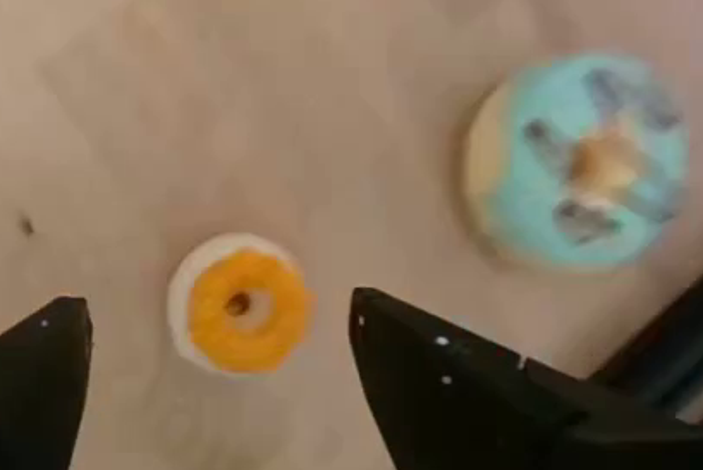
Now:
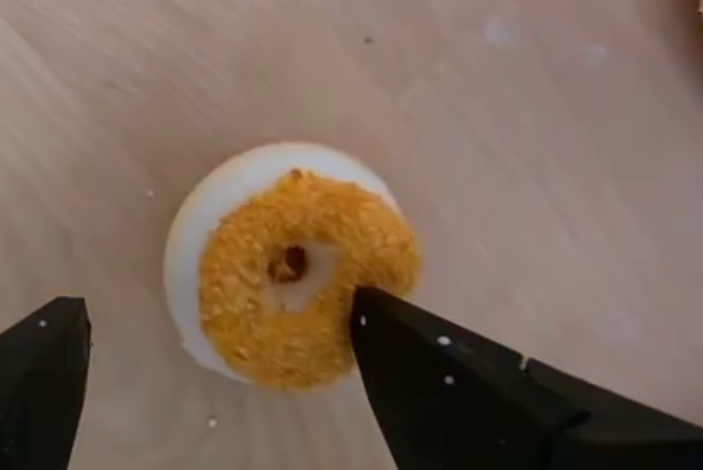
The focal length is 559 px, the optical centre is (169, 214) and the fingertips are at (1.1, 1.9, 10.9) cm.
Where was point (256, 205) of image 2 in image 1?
[227, 266]
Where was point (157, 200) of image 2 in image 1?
[166, 258]
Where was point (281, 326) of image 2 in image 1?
[233, 337]
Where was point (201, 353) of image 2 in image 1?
[185, 348]
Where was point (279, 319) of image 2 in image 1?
[232, 333]
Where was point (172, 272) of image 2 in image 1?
[172, 299]
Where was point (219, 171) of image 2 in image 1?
[204, 244]
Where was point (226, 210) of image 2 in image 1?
[209, 267]
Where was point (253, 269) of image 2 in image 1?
[222, 299]
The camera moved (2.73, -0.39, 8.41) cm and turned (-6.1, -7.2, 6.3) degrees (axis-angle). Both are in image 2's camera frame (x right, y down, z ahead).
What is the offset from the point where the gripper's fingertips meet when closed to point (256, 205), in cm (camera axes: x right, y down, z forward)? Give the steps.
Match in image 1: (227, 266)
Lens distortion: small
Corrected for the turn = (227, 266) rotated by (6.1, 7.2, -6.3) degrees = (301, 196)
Shift in x = 301 - 256 = 45 px
Pixels from centre = 301 - 169 = 132 px
Depth = (focal length * move right - pixels from centre * move ahead) / shift = (559 * 2.73 - 132 * 8.41) / 45 = (1526.07 - 1110.12) / 45 = 415.95 / 45 = 9.2 cm
Right of the camera = (x - centre x) * depth / focal length = (256 - 169) * 9.2 / 559 = 1.4 cm
Down from the camera = (y - centre y) * depth / focal length = (205 - 214) * 9.2 / 559 = -0.1 cm
From the fingertips = (right, down, depth) - fingertips = (1.4, -0.1, 9.2) - (1.1, 1.9, 10.9) = (0.3, -2.0, -1.7) cm
Is that point where the fingertips would close? no
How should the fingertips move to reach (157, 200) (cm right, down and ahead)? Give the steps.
Match in image 1: (166, 258)
Lens distortion: small
Corrected for the turn = (166, 258) rotated by (6.1, 7.2, -6.3) degrees = (238, 195)
Shift in x = 238 - 157 = 81 px
Pixels from centre = 238 - 169 = 69 px
Depth = (focal length * move right - pixels from centre * move ahead) / shift = (559 * 2.73 - 69 * 8.41) / 81 = (1526.07 - 580.29) / 81 = 945.78 / 81 = 11.7 cm
Right of the camera = (x - centre x) * depth / focal length = (157 - 169) * 11.7 / 559 = -0.3 cm
Down from the camera = (y - centre y) * depth / focal length = (200 - 214) * 11.7 / 559 = -0.3 cm
From the fingertips = (right, down, depth) - fingertips = (-0.3, -0.3, 11.7) - (1.1, 1.9, 10.9) = (-1.4, -2.2, 0.8) cm
Is that point where the fingertips would close? maybe
